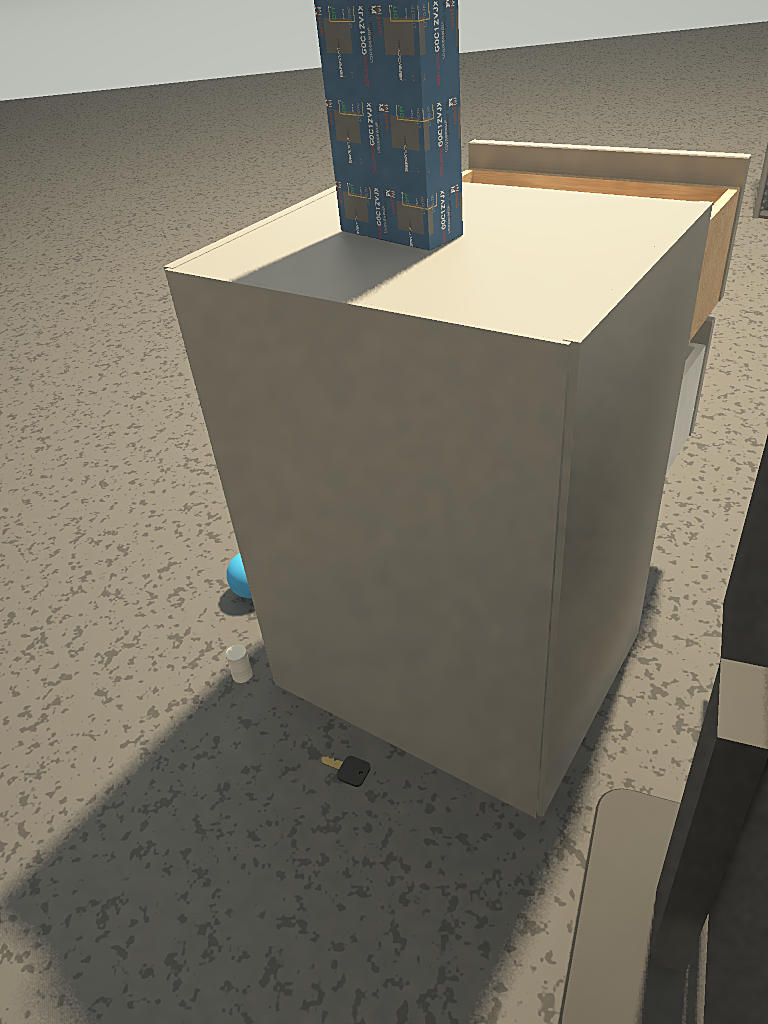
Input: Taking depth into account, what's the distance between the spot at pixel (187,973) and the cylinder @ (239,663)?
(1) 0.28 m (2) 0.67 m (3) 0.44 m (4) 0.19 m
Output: 1
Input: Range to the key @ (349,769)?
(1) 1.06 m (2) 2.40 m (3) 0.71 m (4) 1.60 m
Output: 3
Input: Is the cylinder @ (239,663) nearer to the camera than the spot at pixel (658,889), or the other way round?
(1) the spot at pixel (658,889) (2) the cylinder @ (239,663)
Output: 1
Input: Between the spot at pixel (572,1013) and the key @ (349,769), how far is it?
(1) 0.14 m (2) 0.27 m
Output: 2
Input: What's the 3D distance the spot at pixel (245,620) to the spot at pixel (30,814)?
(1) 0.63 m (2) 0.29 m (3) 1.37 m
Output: 2
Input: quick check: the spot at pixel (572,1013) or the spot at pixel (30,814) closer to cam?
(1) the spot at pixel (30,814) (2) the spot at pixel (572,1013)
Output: 2
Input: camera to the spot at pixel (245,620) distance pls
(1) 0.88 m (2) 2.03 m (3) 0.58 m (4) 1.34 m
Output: 1
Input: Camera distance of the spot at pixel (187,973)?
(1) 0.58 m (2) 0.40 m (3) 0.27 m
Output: 1
